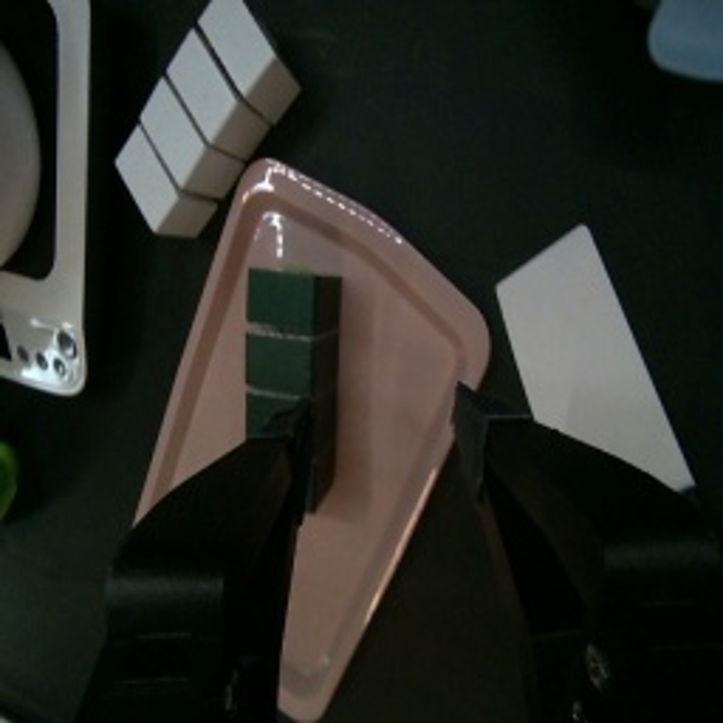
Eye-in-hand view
For this image, determine the depth of the spot at 26,461. Report lengths in cm. Tell me briefly.
31.3cm from the camera.

Distance between the spot at 26,461 and the spot at 696,351 please
Report lengths in cm. Tell me briefly.
approx 40.6cm

So how far away from us is the spot at 427,312 in this picture in cm? Answer in a sentence.
Its depth is about 21.2cm.

From where this photo was taken, how far away is the spot at 258,303 in cm? Tell me briefly.
About 19.8cm from the camera.

Estimate the distance between the camera and the spot at 427,320. Report lengths in cm. Answer in a sentence.
It's 21.4cm away.

I'm wondering how far the spot at 427,312 is from the spot at 682,148. Report lengths in cm. Answer in a sentence.
It comes to 11.4cm.

what's the real distance the spot at 427,320 to the spot at 258,303
Report lengths in cm. Tell me briefly.
8.0cm or so.

Distance of the spot at 696,351 from the lens in cm? Tell me briefly.
Around 18.5cm.

